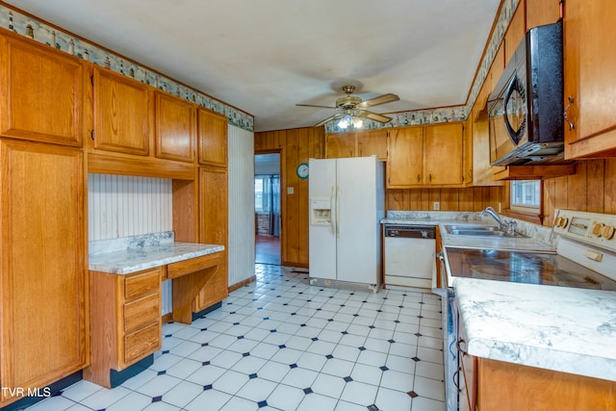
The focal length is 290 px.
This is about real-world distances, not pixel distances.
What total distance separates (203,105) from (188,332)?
96.6 inches

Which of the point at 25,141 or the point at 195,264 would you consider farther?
the point at 195,264

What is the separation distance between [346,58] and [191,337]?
2825mm

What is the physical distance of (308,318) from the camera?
9.91 feet

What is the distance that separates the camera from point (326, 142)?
4539 mm

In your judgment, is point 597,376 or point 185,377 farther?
point 185,377

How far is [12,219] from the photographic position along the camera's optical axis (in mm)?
1652

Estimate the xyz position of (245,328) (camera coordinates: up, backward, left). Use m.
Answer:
(-1.18, -2.79, 0.59)

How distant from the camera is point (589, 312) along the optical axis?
844 mm

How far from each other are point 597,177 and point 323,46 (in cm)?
193

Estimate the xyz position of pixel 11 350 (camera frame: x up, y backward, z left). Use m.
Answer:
(-0.82, -1.64, 1.67)

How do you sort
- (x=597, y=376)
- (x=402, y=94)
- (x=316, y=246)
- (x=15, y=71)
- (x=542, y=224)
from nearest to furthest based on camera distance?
(x=597, y=376) → (x=15, y=71) → (x=542, y=224) → (x=402, y=94) → (x=316, y=246)

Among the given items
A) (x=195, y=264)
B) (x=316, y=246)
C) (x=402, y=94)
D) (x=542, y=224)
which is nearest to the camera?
(x=542, y=224)

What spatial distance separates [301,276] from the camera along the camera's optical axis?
15.0ft

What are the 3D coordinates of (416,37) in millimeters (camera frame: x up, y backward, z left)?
(1275, -2211, -820)

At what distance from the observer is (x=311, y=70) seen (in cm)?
276

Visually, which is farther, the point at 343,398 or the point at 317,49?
the point at 317,49

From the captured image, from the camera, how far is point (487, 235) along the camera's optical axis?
2516mm

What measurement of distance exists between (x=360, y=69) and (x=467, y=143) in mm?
1877

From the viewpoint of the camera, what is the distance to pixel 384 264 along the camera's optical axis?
155 inches

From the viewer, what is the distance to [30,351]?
1729mm

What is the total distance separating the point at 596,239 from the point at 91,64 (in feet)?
10.1

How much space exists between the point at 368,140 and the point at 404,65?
1.64 m
